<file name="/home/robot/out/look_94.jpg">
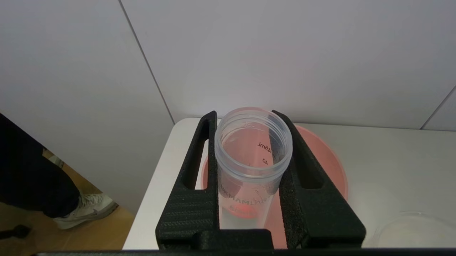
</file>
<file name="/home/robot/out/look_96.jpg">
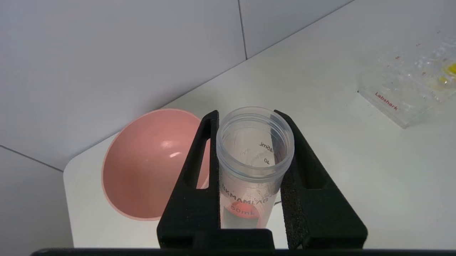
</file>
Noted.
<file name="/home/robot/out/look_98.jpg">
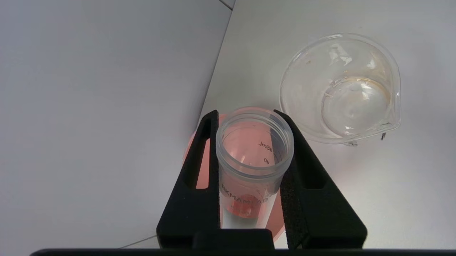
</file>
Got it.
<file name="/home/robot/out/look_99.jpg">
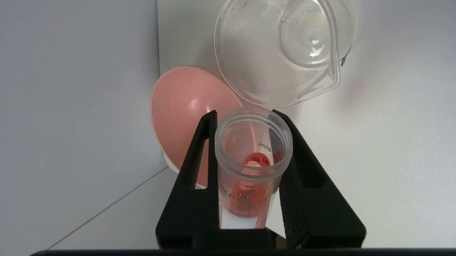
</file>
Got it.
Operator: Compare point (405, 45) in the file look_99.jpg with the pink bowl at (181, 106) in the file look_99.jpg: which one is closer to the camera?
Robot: Point (405, 45) in the file look_99.jpg
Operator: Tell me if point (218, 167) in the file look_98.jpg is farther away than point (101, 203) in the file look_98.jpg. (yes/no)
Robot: No
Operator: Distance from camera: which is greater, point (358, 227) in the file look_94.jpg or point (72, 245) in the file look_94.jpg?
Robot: Point (72, 245) in the file look_94.jpg
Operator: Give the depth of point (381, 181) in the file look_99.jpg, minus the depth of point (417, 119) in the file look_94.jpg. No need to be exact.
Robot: -0.08m
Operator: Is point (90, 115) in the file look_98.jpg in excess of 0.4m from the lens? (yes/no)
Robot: No
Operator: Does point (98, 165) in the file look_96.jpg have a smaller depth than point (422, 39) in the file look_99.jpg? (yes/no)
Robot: No
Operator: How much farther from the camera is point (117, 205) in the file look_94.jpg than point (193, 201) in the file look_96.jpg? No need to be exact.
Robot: 1.04m
